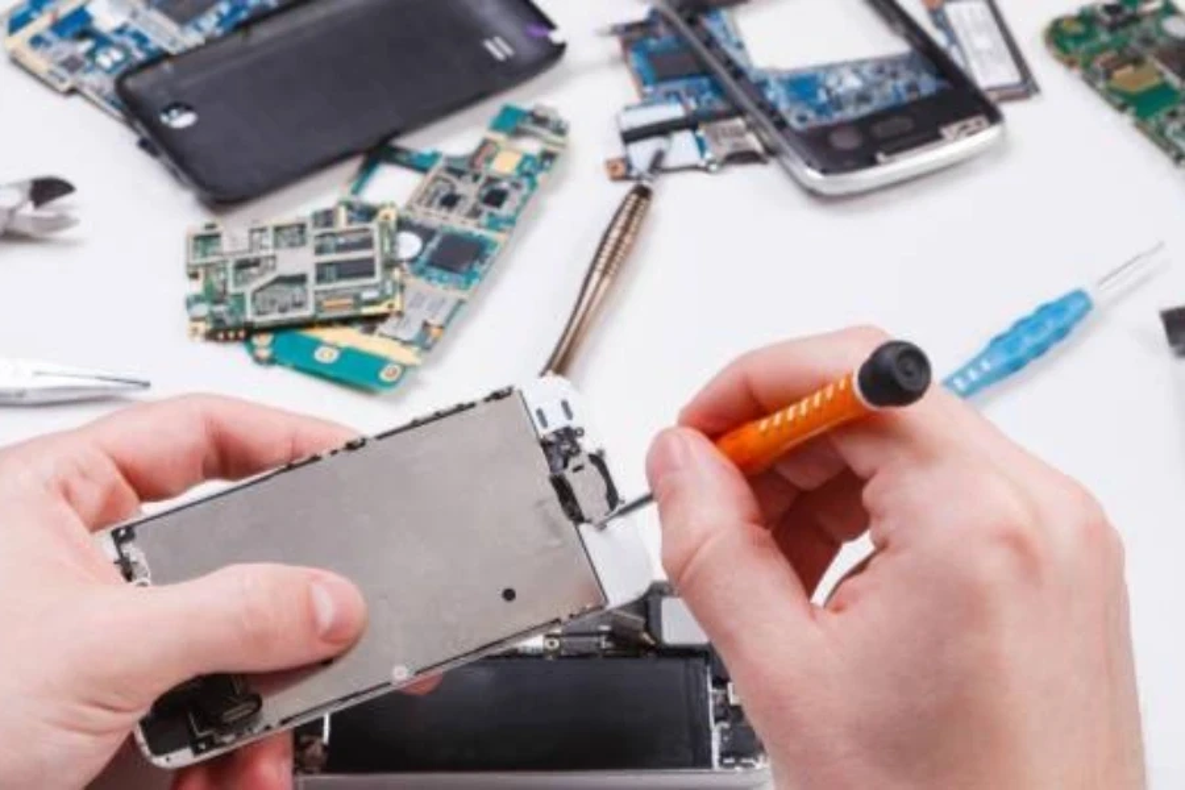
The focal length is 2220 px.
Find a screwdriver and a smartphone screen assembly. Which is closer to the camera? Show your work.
Screwdriver: at (822, 411), depth ≈ 46.7 cm
Smartphone screen assembly: at (408, 551), depth ≈ 52.3 cm
Comparison: 46.7 < 52.3
Closer to the camera: screwdriver
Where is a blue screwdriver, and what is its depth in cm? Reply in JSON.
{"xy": [1046, 328], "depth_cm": 64.5}
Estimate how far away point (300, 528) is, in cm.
52.3
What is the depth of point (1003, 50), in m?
0.735
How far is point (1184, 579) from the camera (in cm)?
60.1
